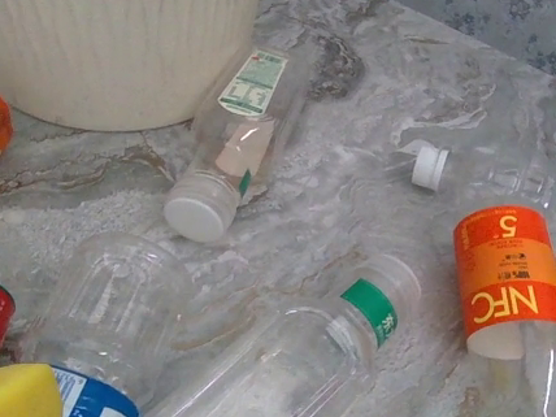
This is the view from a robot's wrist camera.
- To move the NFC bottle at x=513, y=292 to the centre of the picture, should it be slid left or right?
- Left
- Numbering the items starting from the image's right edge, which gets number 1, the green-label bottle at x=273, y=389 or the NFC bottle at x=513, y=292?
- The NFC bottle
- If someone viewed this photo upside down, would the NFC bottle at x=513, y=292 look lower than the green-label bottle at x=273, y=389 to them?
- Yes
